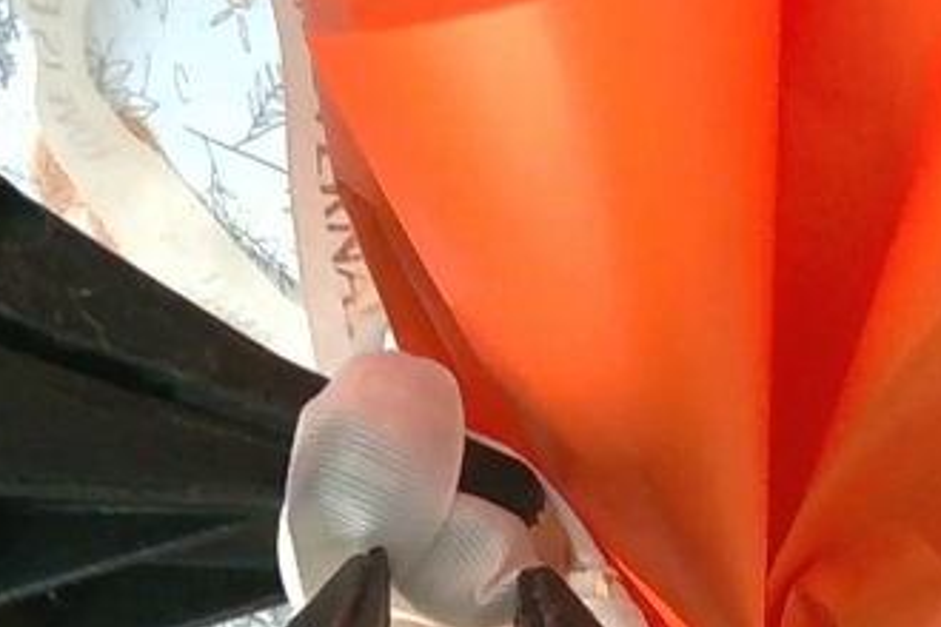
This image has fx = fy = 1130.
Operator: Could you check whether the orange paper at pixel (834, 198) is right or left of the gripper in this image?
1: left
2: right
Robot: 2
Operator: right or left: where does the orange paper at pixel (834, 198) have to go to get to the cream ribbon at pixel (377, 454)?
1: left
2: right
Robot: 1
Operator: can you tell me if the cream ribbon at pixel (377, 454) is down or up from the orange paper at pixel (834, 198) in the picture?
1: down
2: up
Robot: 1
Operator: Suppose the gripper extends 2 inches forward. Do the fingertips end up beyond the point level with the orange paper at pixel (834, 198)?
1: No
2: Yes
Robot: 2
